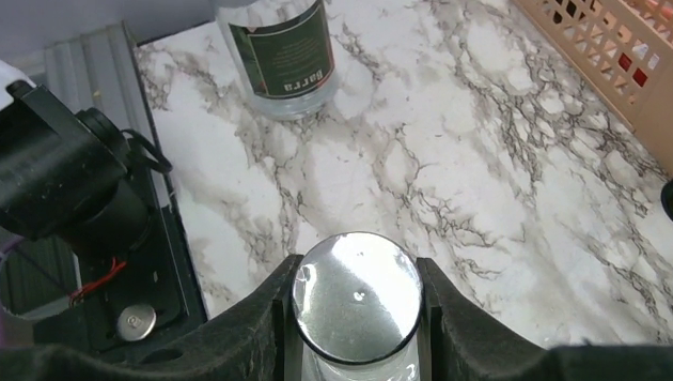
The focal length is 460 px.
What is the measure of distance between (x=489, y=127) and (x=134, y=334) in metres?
0.346

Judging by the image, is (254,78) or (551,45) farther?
(551,45)

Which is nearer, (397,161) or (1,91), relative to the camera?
(1,91)

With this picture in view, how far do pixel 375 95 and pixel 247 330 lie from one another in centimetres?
40.2

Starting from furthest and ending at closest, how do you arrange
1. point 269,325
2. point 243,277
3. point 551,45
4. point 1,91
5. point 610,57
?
point 551,45 > point 610,57 > point 243,277 > point 1,91 > point 269,325

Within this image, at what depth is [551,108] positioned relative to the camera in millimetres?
430

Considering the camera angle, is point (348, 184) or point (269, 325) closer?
point (269, 325)

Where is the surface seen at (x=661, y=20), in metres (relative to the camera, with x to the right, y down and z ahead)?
(0.318, -0.166, 0.426)

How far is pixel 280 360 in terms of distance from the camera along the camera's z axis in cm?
9.7

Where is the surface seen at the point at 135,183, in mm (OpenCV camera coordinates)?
(-180, -6, 436)

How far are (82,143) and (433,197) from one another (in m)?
0.259

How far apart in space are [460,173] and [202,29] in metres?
0.352

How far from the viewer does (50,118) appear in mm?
295

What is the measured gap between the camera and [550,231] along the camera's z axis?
36.2 centimetres

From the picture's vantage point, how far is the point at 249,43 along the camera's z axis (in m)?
0.384

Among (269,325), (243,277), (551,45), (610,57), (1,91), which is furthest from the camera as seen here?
(551,45)

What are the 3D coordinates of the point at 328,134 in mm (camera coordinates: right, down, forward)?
(-6, -53, 448)

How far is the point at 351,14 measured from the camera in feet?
1.773

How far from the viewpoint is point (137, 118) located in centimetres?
49.3

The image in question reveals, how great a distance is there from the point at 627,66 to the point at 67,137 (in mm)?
442

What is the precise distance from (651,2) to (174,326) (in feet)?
1.726

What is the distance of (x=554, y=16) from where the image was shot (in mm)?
463

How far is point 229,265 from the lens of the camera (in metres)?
0.387
